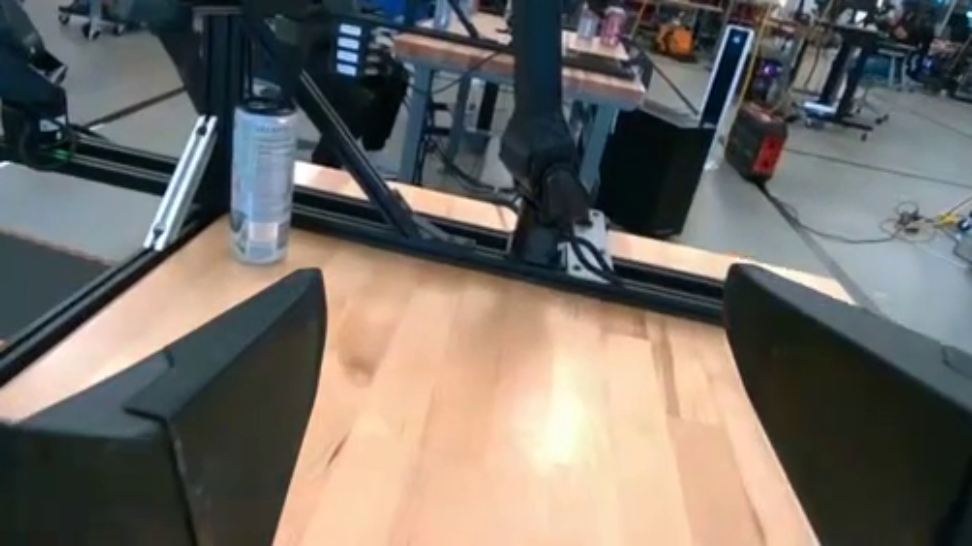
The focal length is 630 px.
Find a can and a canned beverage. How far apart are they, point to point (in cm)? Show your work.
Can: pixel (264, 121), depth ~ 56.1 cm
Canned beverage: pixel (608, 35), depth ~ 226.5 cm
Offset across the image ~ 88.1 cm
Depth offset = 226.5 - 56.1 = 170.4 cm
Straight-line distance = sqrt(offset across the image**2 + depth offset**2) = sqrt(88.1**2 + 170.4**2) = 191.8 cm
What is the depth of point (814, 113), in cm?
493.7
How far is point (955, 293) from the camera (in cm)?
294.7
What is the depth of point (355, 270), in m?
0.641
